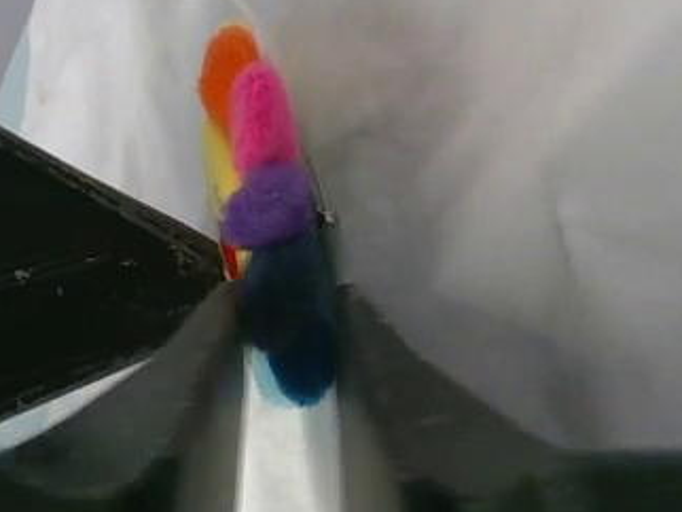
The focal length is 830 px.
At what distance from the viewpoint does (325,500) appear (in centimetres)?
15.4

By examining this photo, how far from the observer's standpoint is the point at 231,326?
0.395ft

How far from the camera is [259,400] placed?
6.89 inches

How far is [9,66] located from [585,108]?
37.9 centimetres

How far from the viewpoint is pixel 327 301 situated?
13.6 centimetres

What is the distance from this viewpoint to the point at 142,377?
0.097 meters

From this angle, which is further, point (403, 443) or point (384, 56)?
point (384, 56)

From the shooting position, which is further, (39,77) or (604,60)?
(39,77)

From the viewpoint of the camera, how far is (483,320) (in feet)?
0.419

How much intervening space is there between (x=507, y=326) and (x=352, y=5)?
0.253ft

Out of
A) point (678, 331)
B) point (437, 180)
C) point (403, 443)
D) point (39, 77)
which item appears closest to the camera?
point (403, 443)

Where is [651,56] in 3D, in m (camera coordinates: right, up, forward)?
(0.040, 0.026, 0.108)

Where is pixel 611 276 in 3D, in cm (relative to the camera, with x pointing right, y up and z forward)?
(3.5, -0.2, 11.0)

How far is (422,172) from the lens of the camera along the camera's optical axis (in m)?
0.142

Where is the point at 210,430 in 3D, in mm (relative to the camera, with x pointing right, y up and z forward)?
(-13, -17, 82)

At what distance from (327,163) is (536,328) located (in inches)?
2.45

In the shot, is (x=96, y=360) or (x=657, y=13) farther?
(x=96, y=360)

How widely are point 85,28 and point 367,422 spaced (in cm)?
26.5

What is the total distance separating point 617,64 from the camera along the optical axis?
0.369ft

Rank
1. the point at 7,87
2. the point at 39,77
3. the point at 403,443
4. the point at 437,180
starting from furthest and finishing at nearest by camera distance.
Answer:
the point at 7,87, the point at 39,77, the point at 437,180, the point at 403,443

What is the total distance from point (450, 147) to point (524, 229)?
22 millimetres

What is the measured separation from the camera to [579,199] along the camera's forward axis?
11.6 centimetres
